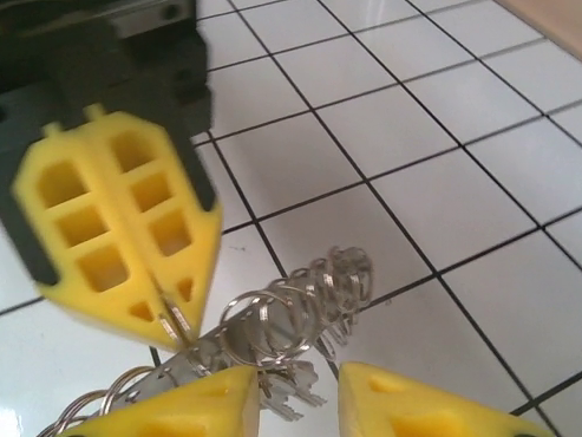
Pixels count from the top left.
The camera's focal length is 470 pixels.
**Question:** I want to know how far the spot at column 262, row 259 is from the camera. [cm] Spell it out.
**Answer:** thirty-four centimetres

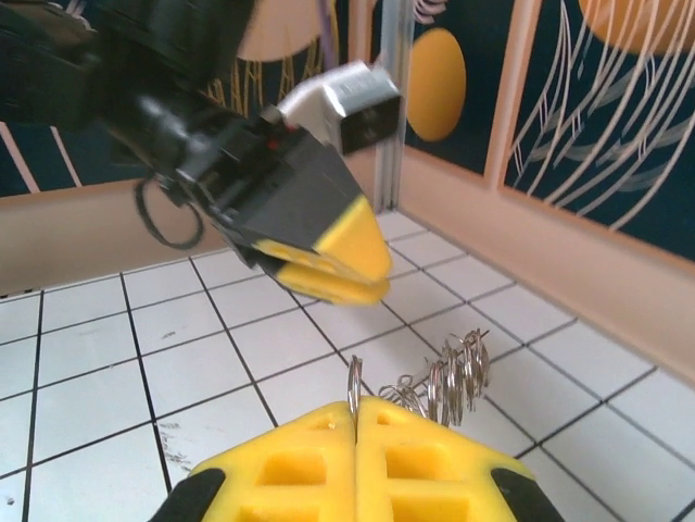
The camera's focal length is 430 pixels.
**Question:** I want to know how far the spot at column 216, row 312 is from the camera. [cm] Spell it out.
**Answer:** fifty-six centimetres

